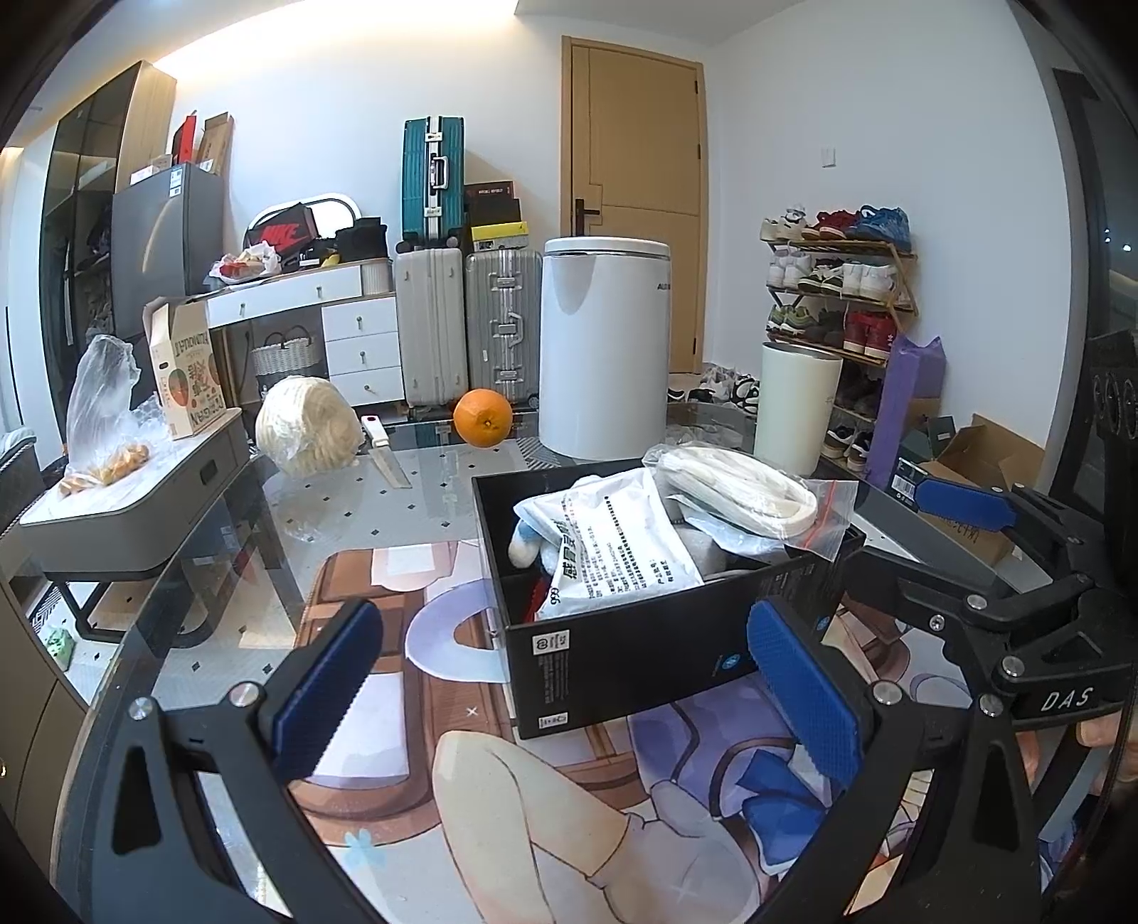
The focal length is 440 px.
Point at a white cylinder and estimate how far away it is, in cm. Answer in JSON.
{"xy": [606, 290], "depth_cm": 37.9}
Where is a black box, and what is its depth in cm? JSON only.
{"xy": [587, 669], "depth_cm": 15.3}
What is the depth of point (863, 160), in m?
1.15
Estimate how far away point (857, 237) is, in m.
1.13
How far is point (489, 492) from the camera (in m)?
0.24
